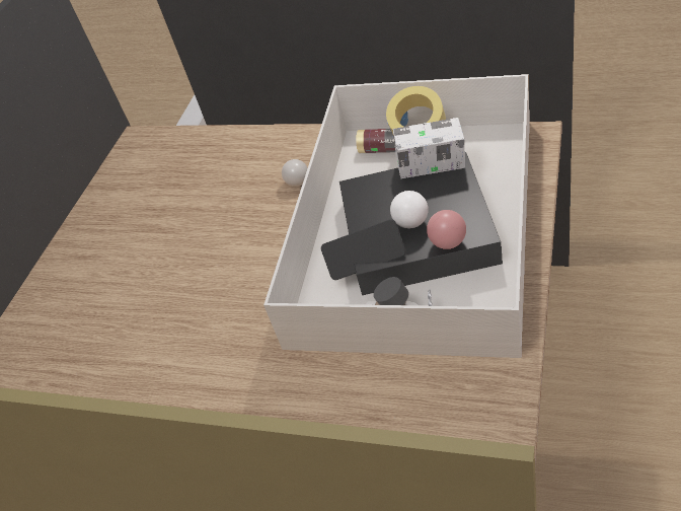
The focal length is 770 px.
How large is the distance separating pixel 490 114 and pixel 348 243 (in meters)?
0.482

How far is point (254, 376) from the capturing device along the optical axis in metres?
1.291

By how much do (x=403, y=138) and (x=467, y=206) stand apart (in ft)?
0.573

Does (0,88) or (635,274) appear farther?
(635,274)

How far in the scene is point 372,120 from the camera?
5.479 feet

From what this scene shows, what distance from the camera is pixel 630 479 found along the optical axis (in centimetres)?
190.7

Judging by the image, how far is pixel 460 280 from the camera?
1.342 m

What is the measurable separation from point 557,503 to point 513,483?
1.106 metres

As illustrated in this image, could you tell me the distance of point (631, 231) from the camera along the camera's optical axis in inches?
96.84

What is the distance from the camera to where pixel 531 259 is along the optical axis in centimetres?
134.7

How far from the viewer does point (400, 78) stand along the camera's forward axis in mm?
2041

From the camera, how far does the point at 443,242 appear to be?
50.59 inches

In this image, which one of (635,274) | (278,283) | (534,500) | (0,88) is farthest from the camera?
(635,274)

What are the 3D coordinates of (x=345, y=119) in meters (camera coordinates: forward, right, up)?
(1.682, 0.010, 0.298)

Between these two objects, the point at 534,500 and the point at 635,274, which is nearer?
the point at 534,500

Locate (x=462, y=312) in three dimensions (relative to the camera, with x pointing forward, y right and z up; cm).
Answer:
(115.5, 18.4, -8.6)

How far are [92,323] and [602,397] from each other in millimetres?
1357

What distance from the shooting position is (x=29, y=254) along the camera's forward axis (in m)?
1.588

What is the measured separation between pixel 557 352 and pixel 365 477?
135.3cm

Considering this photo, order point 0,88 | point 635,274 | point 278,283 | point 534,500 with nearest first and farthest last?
point 534,500, point 278,283, point 0,88, point 635,274

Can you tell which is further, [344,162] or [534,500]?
[344,162]

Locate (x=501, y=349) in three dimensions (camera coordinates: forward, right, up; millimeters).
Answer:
(1204, 252, -147)

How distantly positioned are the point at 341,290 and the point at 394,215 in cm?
16.7
